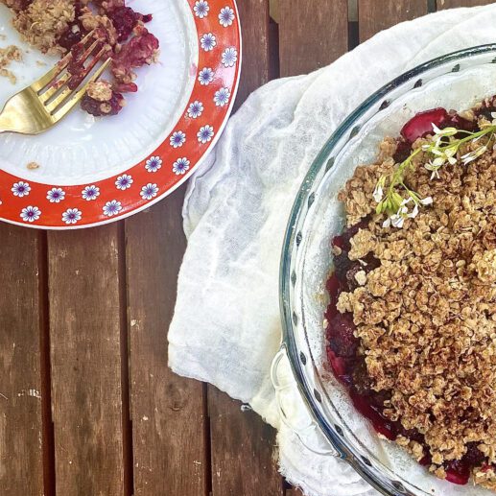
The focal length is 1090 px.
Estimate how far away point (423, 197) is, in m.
0.538
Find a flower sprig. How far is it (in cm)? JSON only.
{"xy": [456, 151], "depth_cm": 53.8}
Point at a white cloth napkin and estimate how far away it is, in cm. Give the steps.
Position in the image: (259, 215)
Edge pixels: (224, 388), (405, 22)
Size in pixels = sqrt((405 - 224)^2 + (388 - 22)^2) = 408 px
True size ≈ 22.1 cm
Depth = focal length * true size / size in pixels = 1090 * 22.1 / 408 = 59.0 cm
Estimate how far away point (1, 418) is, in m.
0.609
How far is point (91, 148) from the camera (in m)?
0.586
